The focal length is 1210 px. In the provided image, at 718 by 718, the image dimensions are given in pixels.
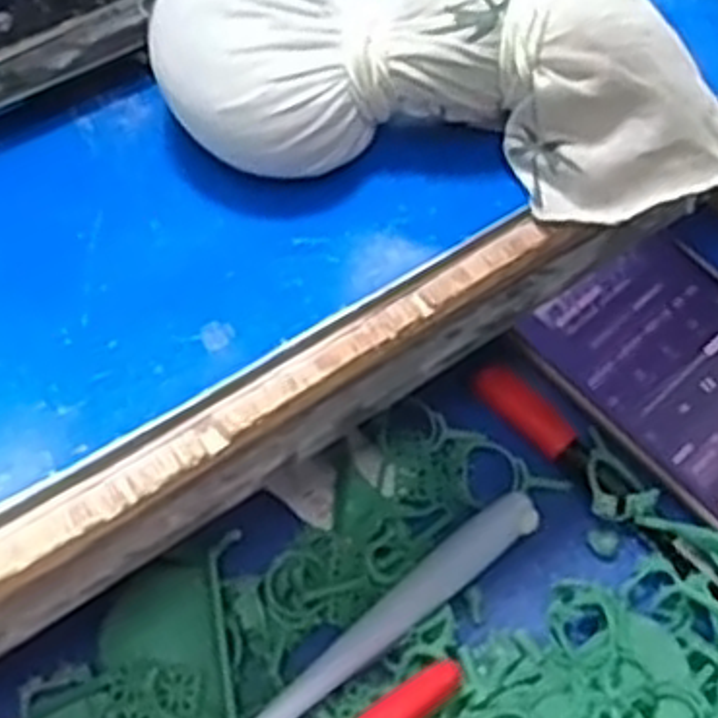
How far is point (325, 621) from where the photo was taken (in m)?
0.386

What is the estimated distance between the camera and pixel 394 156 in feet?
1.039

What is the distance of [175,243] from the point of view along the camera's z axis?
304mm

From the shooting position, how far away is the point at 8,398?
281 mm

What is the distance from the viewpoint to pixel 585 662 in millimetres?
384

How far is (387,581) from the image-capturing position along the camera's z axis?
392 millimetres

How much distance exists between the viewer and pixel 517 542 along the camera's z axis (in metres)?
0.407

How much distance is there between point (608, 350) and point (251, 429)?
0.188 meters

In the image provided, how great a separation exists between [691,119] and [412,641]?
18.2cm

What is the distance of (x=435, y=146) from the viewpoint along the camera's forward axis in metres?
0.317

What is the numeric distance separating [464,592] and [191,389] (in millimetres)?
152

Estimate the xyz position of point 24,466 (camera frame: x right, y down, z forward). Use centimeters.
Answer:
(-7.3, 2.3, 27.2)

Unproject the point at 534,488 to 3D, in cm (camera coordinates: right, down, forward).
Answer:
(6.0, 4.3, 41.9)

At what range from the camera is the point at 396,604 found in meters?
0.390

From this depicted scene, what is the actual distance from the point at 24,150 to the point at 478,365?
18.2 centimetres

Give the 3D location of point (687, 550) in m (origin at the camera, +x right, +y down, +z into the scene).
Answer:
(0.107, 0.061, 0.400)

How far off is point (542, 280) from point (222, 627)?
0.143 metres

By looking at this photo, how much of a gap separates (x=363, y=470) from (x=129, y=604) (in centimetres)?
8.8
